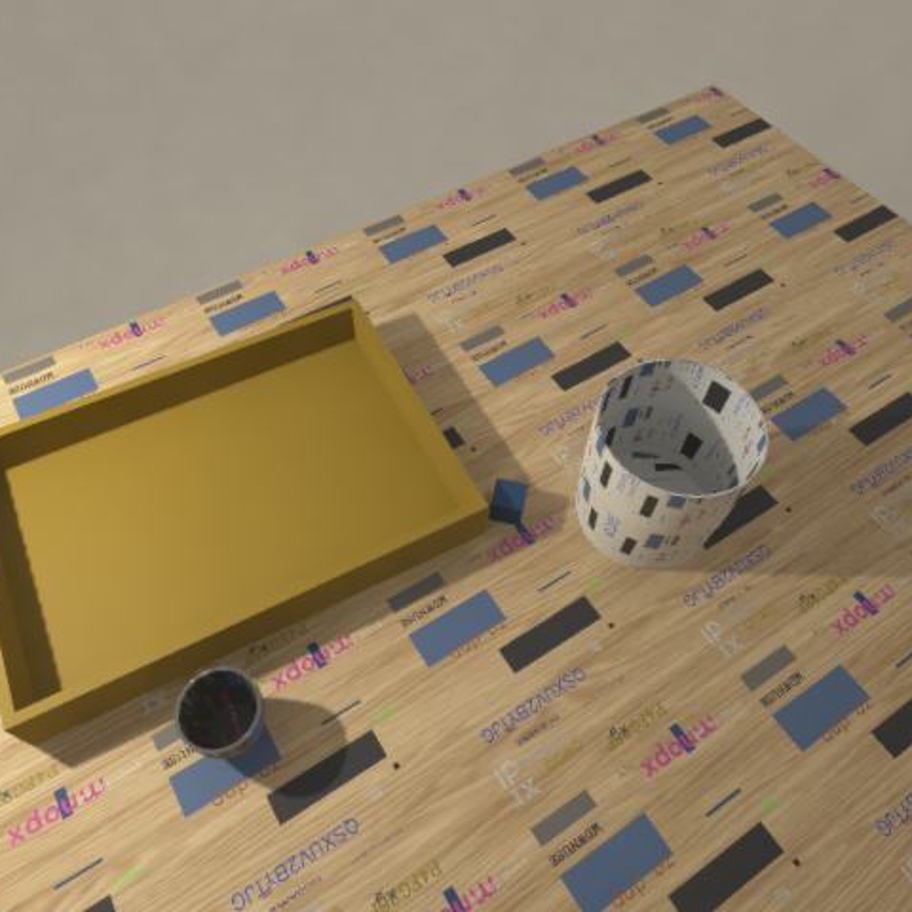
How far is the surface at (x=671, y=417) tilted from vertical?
2 degrees
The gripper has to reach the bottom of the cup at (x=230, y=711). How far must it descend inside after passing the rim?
0.038 m
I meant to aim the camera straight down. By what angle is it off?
33 degrees
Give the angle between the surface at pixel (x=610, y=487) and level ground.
89 degrees
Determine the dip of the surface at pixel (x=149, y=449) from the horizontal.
0 degrees
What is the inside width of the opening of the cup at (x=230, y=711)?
0.042 m
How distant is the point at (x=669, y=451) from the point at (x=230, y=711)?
0.338 m
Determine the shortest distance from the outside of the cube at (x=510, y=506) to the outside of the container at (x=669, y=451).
0.033 m
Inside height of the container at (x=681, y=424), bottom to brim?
0.098 m
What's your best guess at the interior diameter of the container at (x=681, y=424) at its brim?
0.096 m
